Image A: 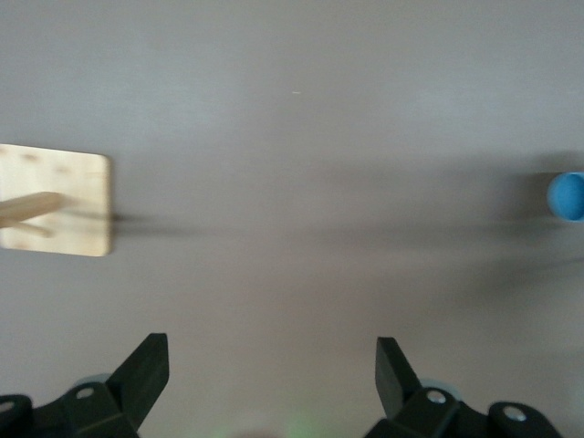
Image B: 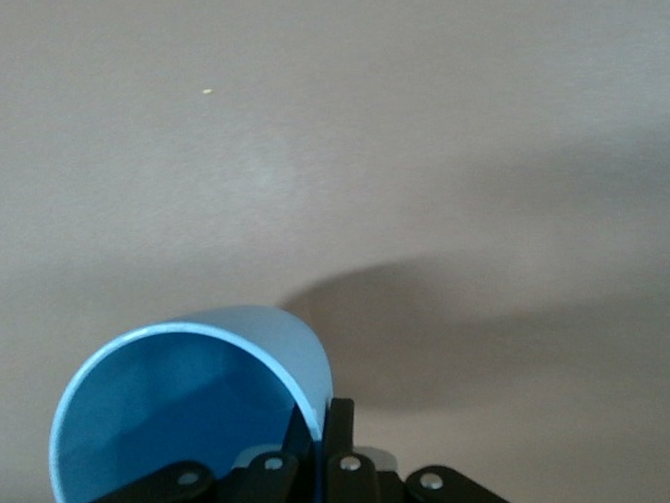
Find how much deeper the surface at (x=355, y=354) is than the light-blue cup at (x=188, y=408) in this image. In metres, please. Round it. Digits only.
0.05
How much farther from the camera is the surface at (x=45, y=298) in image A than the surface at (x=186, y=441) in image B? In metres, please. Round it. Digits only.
0.39
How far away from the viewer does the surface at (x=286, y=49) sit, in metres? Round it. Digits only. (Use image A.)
0.51
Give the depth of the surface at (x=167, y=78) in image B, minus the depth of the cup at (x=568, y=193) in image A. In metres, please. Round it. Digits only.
-0.30
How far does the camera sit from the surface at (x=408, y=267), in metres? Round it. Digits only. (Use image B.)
0.24
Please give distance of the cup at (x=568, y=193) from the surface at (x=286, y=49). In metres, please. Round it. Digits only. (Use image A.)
0.49
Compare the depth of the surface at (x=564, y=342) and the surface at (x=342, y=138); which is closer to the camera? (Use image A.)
surface at (x=342, y=138)
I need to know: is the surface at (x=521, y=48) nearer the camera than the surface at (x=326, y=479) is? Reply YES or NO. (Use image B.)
NO
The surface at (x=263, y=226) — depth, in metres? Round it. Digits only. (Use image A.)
0.57
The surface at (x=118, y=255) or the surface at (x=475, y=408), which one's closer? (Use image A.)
surface at (x=118, y=255)
